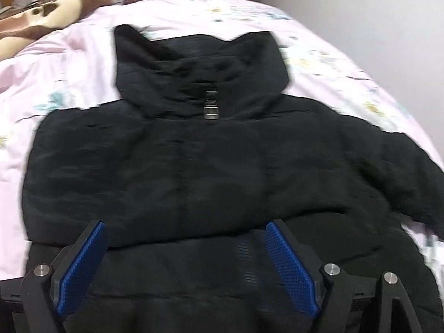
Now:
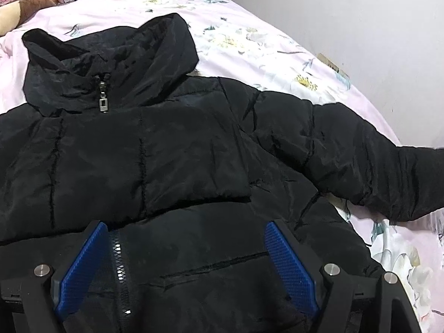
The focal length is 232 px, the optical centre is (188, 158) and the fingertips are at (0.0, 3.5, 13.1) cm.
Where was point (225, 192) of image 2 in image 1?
[333, 204]
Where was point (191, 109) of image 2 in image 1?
[302, 128]
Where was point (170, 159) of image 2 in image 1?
[292, 173]
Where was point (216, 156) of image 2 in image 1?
[326, 173]
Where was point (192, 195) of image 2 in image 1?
[309, 205]
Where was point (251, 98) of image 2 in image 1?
[336, 120]
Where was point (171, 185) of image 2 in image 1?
[295, 196]
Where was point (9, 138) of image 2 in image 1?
[124, 136]
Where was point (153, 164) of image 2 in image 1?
[279, 176]
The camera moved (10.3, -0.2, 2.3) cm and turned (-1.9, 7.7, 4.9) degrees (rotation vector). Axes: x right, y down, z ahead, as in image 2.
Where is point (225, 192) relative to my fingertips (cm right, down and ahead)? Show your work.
In image 1: (333, 204)
Lens distortion: too large to triangulate
Depth ≈ 22.8 cm
Right of the camera = (x − centre x) × depth ÷ focal length = (225 − 188) × 22.8 ÷ 232 = 3.6 cm
Down from the camera = (y − centre y) × depth ÷ focal length = (192 − 158) × 22.8 ÷ 232 = 3.3 cm
From the fingertips = (right, down, depth) − fingertips = (3.6, 3.3, 22.8) − (0.0, 3.5, 13.1) = (3.6, -0.2, 9.7) cm
Between the fingers? no
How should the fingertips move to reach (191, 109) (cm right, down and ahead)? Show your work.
In image 1: (302, 128)
Lens distortion: too large to triangulate
Depth ≈ 28.5 cm
Right of the camera ≈ 0.4 cm
Down from the camera ≈ -6.2 cm
From the fingertips = (right, down, depth) − fingertips = (0.4, -6.2, 28.5) − (0.0, 3.5, 13.1) = (0.4, -9.7, 15.4) cm
Between the fingers? no
